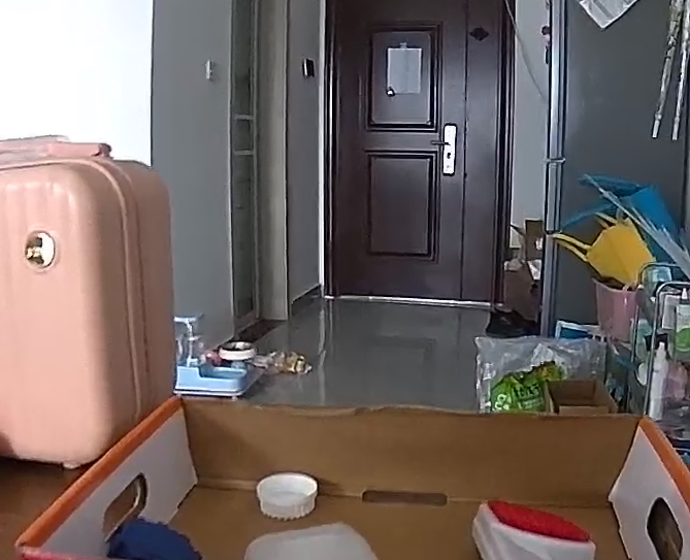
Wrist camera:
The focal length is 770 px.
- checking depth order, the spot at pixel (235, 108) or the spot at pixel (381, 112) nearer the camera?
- the spot at pixel (235, 108)
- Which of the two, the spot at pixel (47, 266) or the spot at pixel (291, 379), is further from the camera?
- the spot at pixel (291, 379)
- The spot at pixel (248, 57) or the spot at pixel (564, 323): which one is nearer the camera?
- the spot at pixel (564, 323)
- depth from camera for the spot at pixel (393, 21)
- 465 centimetres
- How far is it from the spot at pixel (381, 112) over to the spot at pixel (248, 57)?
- 115 centimetres
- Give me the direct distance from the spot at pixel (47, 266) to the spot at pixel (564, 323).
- 271 centimetres
